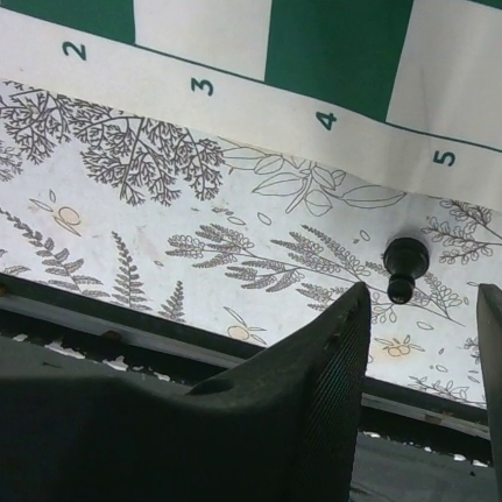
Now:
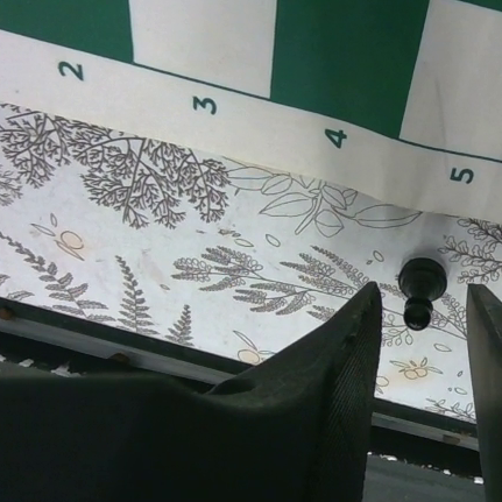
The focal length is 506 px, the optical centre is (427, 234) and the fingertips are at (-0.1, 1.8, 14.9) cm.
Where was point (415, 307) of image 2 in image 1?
[398, 282]
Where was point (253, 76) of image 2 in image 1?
[249, 59]
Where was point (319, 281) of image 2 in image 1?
[308, 259]
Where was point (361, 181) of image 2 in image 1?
[349, 162]
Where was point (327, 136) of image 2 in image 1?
[318, 119]
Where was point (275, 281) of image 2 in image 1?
[266, 258]
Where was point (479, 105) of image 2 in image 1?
[461, 92]
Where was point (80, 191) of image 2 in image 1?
[80, 168]
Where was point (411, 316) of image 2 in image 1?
[394, 291]
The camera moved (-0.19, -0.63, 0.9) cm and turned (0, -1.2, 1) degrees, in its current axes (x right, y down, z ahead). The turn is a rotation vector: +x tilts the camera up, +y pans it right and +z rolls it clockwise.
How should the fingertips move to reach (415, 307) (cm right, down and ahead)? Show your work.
Match in image 1: (398, 282)
Lens distortion: small
Without the rotation = (398, 282) rotated by (0, 1.2, -1) degrees = (409, 282)
Shift in y = 282 - 307 = -25 px
Pixels from centre = 282 - 234 = 48 px
Depth = (focal length * move down - pixels from centre * move ahead) / shift = (506 * (-0.63) - 48 * 0.9) / (-25) = (-318.78 - 43.2) / (-25) = -361.98 / (-25) = 14.5 cm
Right of the camera = (x - centre x) * depth / focal length = (415 - 427) * 14.5 / 506 = -0.3 cm
Down from the camera = (y - centre y) * depth / focal length = (307 - 234) * 14.5 / 506 = 2.1 cm
Offset = (right, down, depth) - fingertips = (-0.3, 2.1, 14.5) - (-0.1, 1.8, 14.9) = (-0.2, 0.3, -0.4) cm
Between the fingers? yes
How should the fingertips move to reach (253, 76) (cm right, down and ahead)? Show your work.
Match in image 1: (249, 59)
Lens distortion: small
Without the rotation = (249, 59) rotated by (0, 1.2, -1) degrees = (258, 63)
Shift in y = 63 - 76 = -13 px
Pixels from centre = 63 - 234 = -171 px
Depth = (focal length * move down - pixels from centre * move ahead) / shift = (506 * (-0.63) - (-171) * 0.9) / (-13) = (-318.78 - (-153.9)) / (-13) = -164.88 / (-13) = 12.7 cm
Right of the camera = (x - centre x) * depth / focal length = (253 - 427) * 12.7 / 506 = -4.4 cm
Down from the camera = (y - centre y) * depth / focal length = (76 - 234) * 12.7 / 506 = -4.0 cm
Offset = (right, down, depth) - fingertips = (-4.4, -4.0, 12.7) - (-0.1, 1.8, 14.9) = (-4.3, -5.8, -2.2) cm
Between the fingers? no
